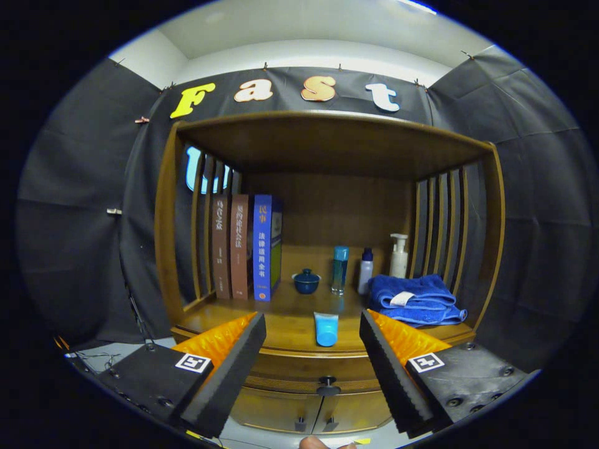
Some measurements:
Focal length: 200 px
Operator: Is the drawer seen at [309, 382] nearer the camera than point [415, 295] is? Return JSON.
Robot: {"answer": true}
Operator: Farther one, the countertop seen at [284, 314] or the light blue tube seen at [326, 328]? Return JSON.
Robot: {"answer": "countertop"}
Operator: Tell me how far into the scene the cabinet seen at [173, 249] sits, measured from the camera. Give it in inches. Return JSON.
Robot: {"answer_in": 11.8}
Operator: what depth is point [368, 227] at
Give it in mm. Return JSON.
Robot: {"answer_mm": 583}
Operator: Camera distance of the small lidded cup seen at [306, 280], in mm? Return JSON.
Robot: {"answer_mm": 484}
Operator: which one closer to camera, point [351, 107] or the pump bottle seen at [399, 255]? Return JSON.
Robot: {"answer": "pump bottle seen at [399, 255]"}
